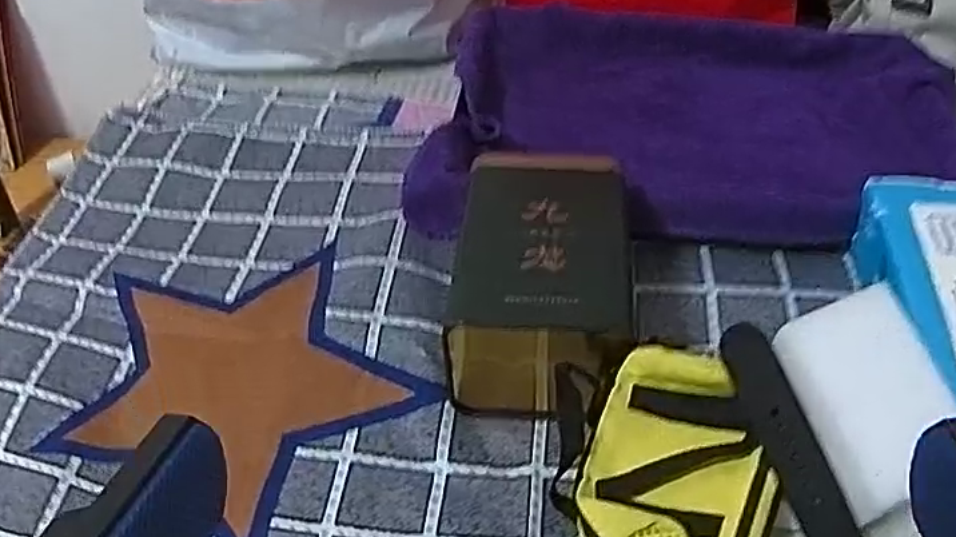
Prompt: What is the true length of the dark box, not its size in pixels? Reply in plain English.
Response: Lengthwise, the dark box comes in at around 127 mm.

Prompt: Confirm or deny: the dark box is wider than 40 mm.
Response: yes

Prompt: Let me check the distance from the yellow pouch at <676, 494> to the purple towel at <743, 132>. Reply in plain English.
Response: The actual distance between the yellow pouch at <676, 494> and the purple towel at <743, 132> is close to 306 mm.

